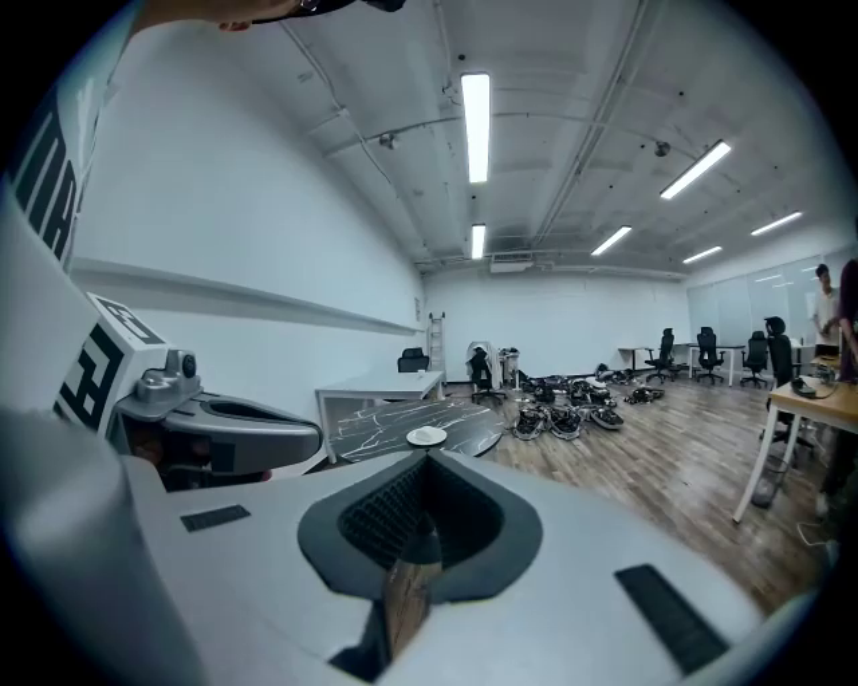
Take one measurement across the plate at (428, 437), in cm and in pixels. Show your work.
Actual size ≈ 14.9 cm
Opposite edges: (406, 436), (445, 436)
Size in the image = 445 − 406 = 39 px
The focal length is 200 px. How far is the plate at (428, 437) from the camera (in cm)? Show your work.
Distance = focal length × actual size / size in the image = 200 × 14.9 / 39 = 76.4 cm
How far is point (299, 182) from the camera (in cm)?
120.2
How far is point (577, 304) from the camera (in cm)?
442.5
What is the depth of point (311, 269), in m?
1.451
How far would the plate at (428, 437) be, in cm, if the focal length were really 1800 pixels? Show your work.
Distance = focal length × actual size / size in the image = 1800 × 14.9 / 39 = 687.7 cm
